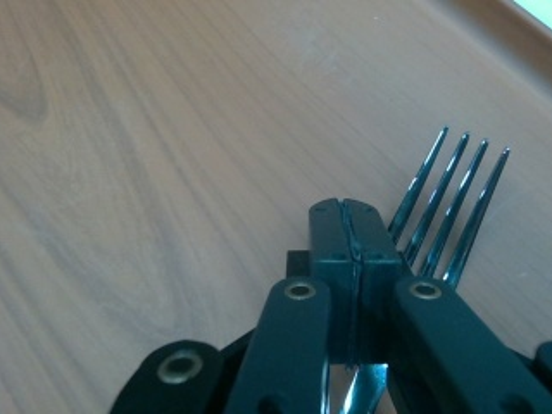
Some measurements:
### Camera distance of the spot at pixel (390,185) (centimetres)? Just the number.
11.6

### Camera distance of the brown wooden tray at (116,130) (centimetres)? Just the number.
14.1

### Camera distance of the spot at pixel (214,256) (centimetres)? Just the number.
12.0

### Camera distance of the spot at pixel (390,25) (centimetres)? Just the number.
13.3

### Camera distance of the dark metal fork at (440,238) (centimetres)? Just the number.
10.7

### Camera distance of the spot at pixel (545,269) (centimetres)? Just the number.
10.0

